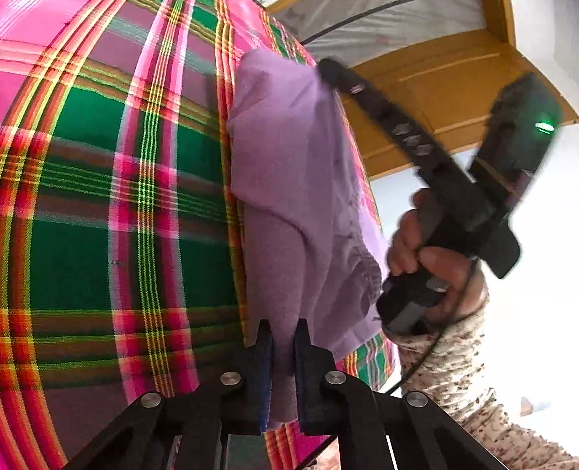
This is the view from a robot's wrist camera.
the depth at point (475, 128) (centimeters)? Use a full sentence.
Point (475, 128) lies at roughly 103.0 centimeters from the camera.
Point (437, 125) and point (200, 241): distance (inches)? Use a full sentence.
Point (200, 241) lies at a distance from point (437, 125) of about 57.7 inches.
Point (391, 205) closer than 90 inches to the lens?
yes
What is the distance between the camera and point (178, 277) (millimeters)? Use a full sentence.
Point (178, 277) is at a depth of 138 millimeters.
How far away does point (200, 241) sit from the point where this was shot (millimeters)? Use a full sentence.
In camera coordinates, point (200, 241) has a depth of 160 millimeters.
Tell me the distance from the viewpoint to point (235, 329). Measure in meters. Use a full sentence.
Seen from the camera, point (235, 329) lies at a depth of 0.162 meters.
